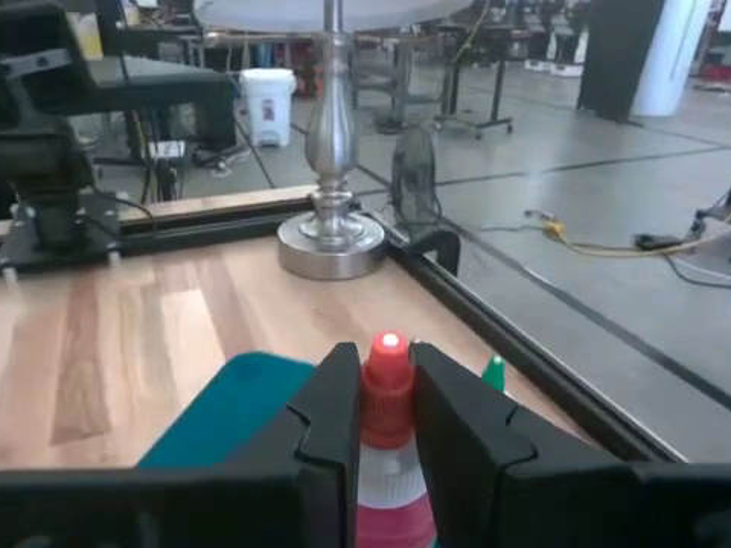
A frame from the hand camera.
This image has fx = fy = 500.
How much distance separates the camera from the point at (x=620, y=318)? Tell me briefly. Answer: Its depth is about 2.10 m.
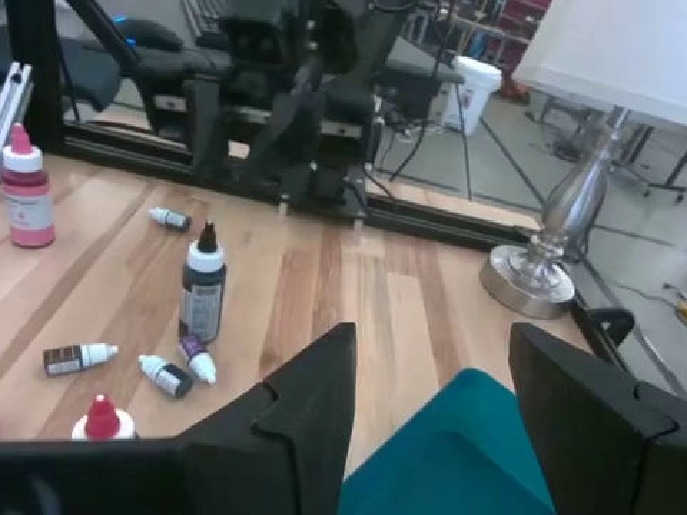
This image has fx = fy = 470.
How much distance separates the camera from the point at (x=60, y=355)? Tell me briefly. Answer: Its depth is about 0.37 m.
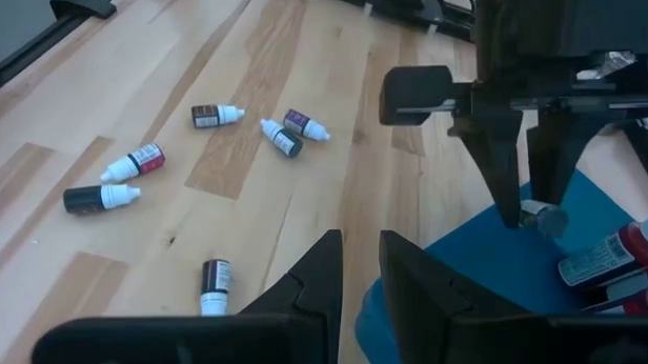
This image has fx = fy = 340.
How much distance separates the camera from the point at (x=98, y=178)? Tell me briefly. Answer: Its depth is about 0.27 m.
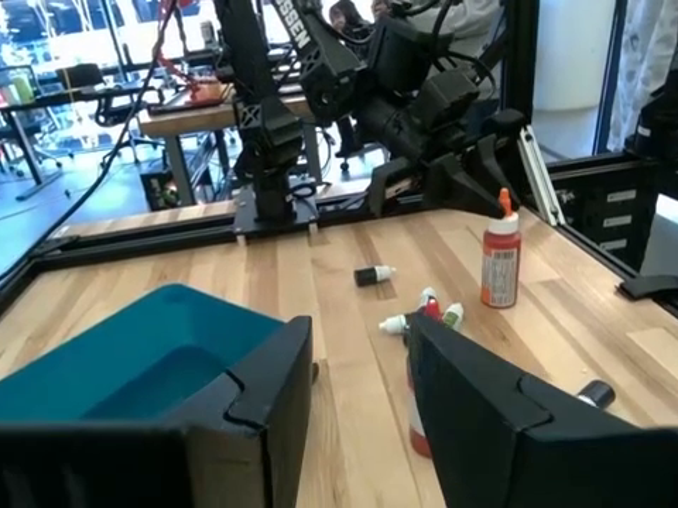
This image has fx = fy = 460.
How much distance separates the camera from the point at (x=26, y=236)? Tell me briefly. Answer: Its depth is about 3.15 m.
